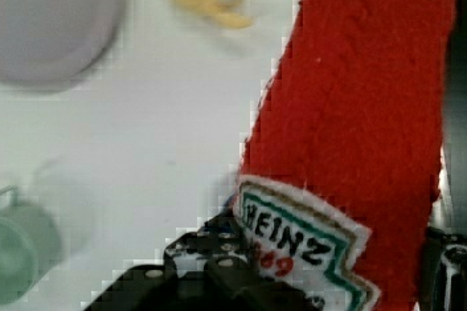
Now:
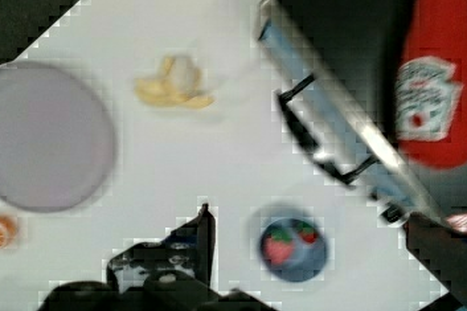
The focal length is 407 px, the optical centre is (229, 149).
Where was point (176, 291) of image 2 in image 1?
on the gripper
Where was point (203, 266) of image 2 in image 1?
on the gripper
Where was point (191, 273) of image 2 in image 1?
on the gripper
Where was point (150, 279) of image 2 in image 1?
on the gripper
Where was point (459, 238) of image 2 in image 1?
on the gripper
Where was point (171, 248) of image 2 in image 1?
on the gripper
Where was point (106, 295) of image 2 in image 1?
on the gripper
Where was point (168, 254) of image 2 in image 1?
on the gripper
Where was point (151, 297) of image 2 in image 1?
on the gripper
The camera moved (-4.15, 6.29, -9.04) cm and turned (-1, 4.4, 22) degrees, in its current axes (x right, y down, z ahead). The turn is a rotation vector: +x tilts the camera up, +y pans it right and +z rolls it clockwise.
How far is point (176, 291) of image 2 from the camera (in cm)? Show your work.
Same point in image 1: it moves with the camera, so can't triangulate
Depth ≈ 9.6 cm
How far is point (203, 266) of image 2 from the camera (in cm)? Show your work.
Same point in image 1: it moves with the camera, so can't triangulate
Depth ≈ 11.5 cm
